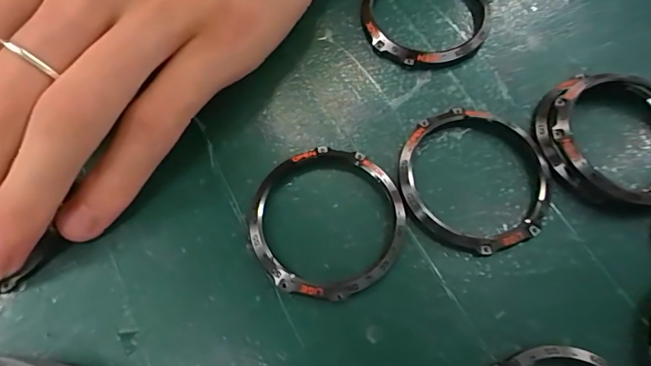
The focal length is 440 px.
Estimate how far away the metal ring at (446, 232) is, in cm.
13.9
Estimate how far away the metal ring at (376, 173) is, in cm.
13.4
